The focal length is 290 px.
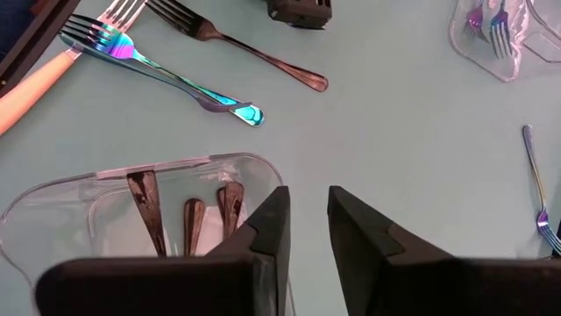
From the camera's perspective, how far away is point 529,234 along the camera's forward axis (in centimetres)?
44.2

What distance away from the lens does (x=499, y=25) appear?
429mm

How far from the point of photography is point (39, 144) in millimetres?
249

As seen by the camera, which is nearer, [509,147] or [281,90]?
[281,90]

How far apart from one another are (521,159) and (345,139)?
31.8 centimetres

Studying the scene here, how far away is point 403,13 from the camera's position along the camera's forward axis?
38.6 centimetres

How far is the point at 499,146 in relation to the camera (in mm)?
432

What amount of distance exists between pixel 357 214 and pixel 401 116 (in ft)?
1.09

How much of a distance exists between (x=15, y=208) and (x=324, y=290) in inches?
12.26

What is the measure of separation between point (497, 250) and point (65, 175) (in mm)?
556

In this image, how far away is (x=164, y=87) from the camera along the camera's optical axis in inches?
11.19

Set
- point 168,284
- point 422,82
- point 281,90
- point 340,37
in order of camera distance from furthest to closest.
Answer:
point 422,82 → point 340,37 → point 281,90 → point 168,284

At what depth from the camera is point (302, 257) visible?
1.055ft

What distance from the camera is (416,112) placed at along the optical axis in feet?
1.26

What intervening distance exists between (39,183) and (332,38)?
339 mm

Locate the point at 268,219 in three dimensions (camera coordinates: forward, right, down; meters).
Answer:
(0.078, -0.003, 0.017)

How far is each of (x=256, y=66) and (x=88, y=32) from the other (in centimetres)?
16.0

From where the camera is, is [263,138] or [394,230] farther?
[263,138]

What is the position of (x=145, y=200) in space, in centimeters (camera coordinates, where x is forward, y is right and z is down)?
(20.4, -9.7, 3.1)

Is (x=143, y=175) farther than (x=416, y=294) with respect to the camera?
Yes

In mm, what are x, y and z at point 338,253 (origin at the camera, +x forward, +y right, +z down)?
(91, 19, 31)

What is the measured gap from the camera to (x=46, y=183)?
0.818 feet

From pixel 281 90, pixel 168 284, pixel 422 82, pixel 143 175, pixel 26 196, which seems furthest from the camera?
pixel 422 82
